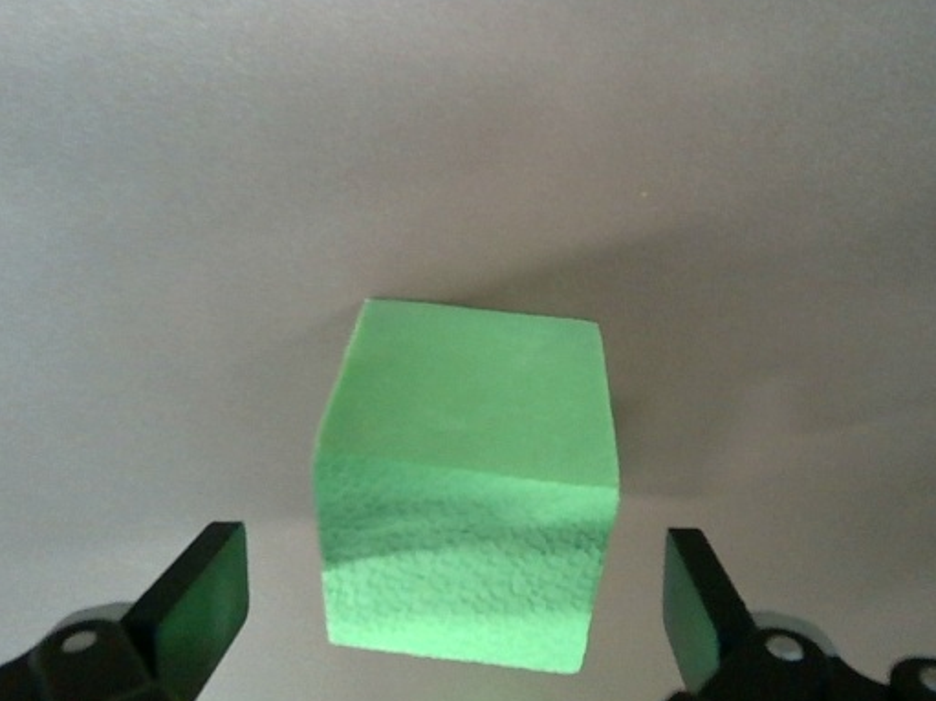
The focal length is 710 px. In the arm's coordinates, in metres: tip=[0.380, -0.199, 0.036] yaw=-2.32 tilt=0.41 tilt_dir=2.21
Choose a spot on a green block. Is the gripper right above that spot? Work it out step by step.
Green block: at (466, 480)
Spot straight below the gripper: (457, 563)
Gap right in the image ≈ 0.006 m
Gap up in the image ≈ 0.042 m
Image right, in the arm's axes = (cos(yaw), sin(yaw)) = (cos(-2.32), sin(-2.32)) = (-0.681, -0.732)
Image up, in the arm's axes = (-sin(yaw), cos(yaw)) = (0.732, -0.681)
Move = gap right × image right + gap up × image up = 0.006 × (-0.681, -0.732) + 0.042 × (0.732, -0.681) = (0.027, -0.033) m
New position = tip + move = (0.380, -0.199) + (0.027, -0.033) = (0.407, -0.232) m
Distance to move = √(0.027² + (-0.033)²) = 0.043 m
Lined up (within 0.02 m)? 0.043 ≥ 0.02, so no
